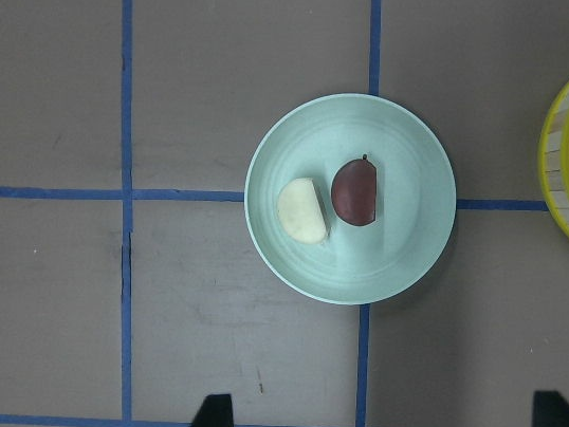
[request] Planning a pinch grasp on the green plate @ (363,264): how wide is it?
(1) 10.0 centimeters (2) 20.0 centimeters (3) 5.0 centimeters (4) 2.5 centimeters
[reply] 2
